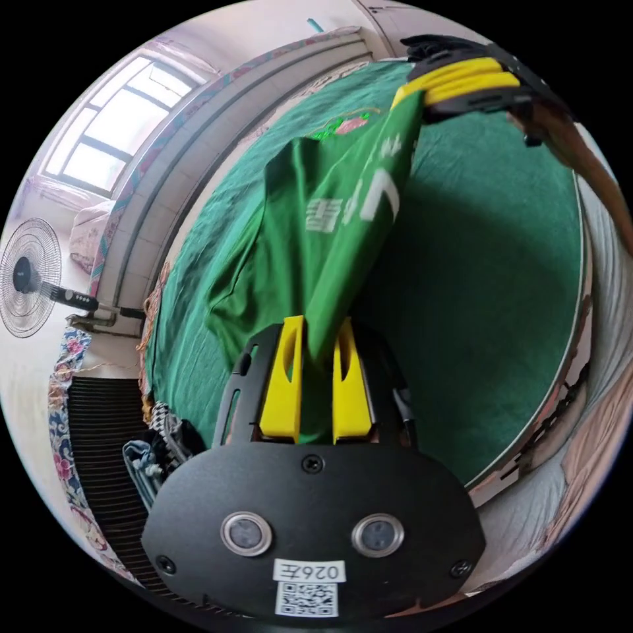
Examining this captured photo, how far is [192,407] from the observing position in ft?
1.559

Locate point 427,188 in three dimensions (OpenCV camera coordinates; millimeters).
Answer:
(183, -224, 231)

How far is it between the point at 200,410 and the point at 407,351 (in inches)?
22.29

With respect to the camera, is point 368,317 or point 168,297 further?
point 168,297

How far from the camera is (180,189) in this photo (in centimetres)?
103.3

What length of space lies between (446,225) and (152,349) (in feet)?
3.600

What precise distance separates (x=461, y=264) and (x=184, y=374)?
30.03 inches

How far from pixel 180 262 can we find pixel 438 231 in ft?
2.620

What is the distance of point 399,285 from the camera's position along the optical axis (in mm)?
229

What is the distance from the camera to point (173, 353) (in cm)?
59.8

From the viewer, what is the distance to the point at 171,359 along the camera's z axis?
1.965 feet

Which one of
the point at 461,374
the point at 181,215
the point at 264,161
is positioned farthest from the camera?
the point at 181,215

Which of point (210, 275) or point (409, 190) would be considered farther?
point (210, 275)

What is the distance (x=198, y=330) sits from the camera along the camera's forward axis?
19.22 inches

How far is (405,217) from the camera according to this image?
24.0cm

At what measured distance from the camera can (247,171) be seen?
0.490m

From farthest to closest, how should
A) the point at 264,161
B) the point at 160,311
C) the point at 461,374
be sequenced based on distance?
the point at 160,311 → the point at 264,161 → the point at 461,374

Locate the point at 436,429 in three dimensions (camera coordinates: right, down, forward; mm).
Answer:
(146, 133, 181)

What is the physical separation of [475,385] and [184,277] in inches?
32.17

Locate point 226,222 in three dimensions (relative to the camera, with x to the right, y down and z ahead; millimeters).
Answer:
(-296, -321, 504)

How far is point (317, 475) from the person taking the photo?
44mm

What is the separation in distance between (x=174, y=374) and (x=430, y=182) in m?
0.928
